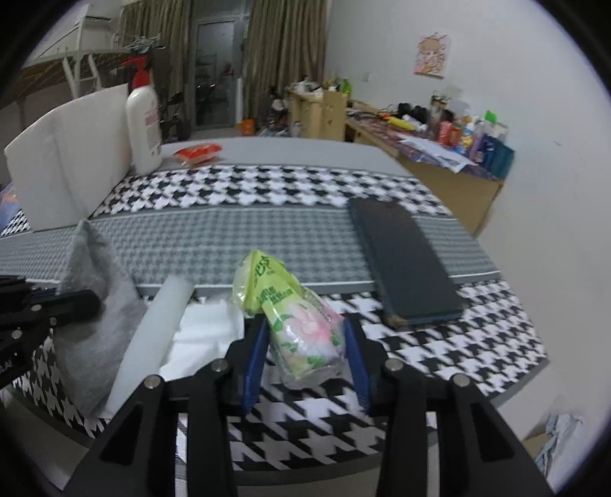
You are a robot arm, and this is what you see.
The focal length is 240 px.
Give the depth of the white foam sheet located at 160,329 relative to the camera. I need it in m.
Estimated at 0.119 m.
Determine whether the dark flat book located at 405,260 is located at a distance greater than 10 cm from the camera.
Yes.
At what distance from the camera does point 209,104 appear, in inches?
114.2 in from the camera.
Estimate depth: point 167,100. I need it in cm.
It's about 248.2 cm away.
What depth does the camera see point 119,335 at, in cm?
That's 11.2 cm.
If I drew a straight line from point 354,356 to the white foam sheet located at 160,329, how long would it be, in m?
Approximately 0.112 m.
